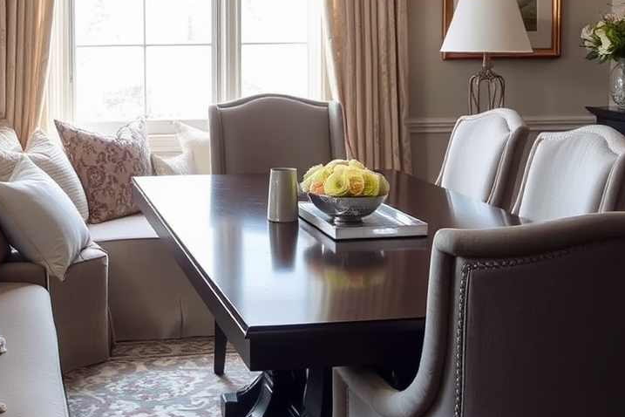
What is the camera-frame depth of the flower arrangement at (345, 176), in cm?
264.8
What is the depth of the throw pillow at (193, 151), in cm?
479.7
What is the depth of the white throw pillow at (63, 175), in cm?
418.8
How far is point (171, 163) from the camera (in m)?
4.63
